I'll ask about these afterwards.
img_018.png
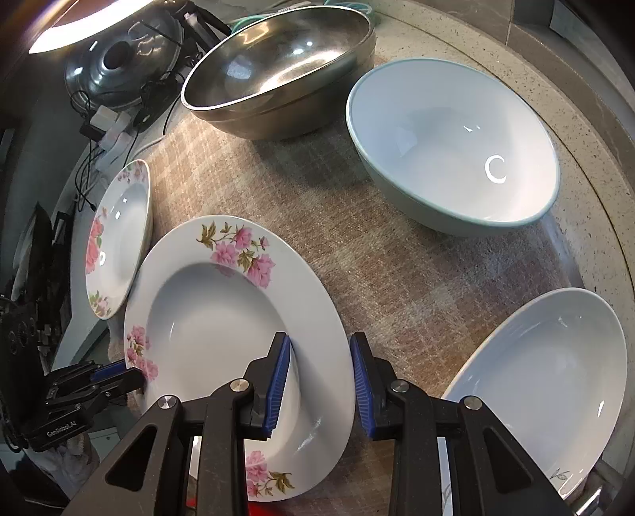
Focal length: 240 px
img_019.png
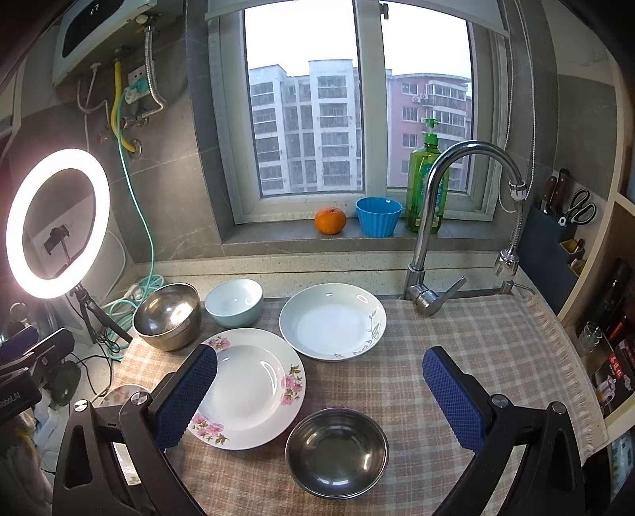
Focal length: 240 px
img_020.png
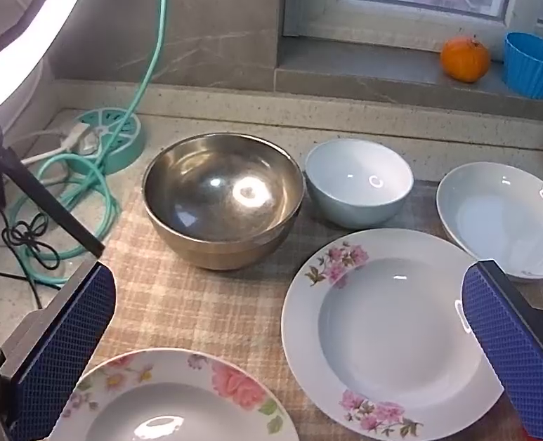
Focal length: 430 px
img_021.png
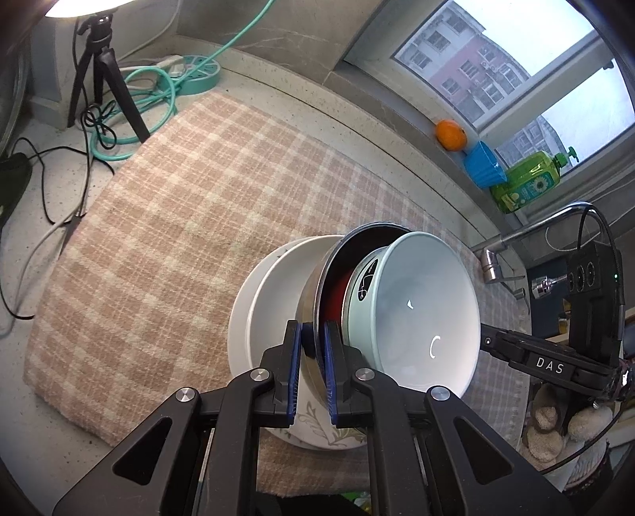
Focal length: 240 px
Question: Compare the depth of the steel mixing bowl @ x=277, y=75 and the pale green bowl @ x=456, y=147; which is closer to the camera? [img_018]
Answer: Comparing the steel mixing bowl @ x=277, y=75 and the pale green bowl @ x=456, y=147, the smaller distance from the camera belongs to the pale green bowl.

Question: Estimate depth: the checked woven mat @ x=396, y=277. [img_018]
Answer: The depth of the checked woven mat @ x=396, y=277 is 13.5 centimeters.

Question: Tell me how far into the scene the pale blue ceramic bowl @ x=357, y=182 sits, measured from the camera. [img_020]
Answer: From the look of it, the pale blue ceramic bowl @ x=357, y=182 is 45.4 centimeters from the camera.

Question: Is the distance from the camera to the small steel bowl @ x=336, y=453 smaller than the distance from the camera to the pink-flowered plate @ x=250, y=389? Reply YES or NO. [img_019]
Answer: YES

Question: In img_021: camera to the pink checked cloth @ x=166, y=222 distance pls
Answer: Seen from the camera, the pink checked cloth @ x=166, y=222 lies at a depth of 20.1 centimeters.

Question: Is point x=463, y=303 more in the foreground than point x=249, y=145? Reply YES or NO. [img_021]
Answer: YES

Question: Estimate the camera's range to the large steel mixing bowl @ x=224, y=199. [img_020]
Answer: Seen from the camera, the large steel mixing bowl @ x=224, y=199 lies at a depth of 41.7 centimeters.

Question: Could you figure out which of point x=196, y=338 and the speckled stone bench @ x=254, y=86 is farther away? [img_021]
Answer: Between point x=196, y=338 and the speckled stone bench @ x=254, y=86, the more distant from the lens is the speckled stone bench @ x=254, y=86.

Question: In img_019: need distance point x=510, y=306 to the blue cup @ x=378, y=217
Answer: A straight line from point x=510, y=306 to the blue cup @ x=378, y=217 would be 37.2 centimeters long.

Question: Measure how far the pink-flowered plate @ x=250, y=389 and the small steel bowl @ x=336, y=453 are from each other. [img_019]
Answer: distance from the pink-flowered plate @ x=250, y=389 to the small steel bowl @ x=336, y=453 is roughly 15.9 centimeters

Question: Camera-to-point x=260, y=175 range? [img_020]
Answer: The estimated depth of point x=260, y=175 from the camera is 42.6 centimeters.

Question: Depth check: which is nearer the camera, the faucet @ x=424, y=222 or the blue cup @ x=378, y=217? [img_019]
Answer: Comparing the faucet @ x=424, y=222 with the blue cup @ x=378, y=217, the nearer to the camera is the faucet.

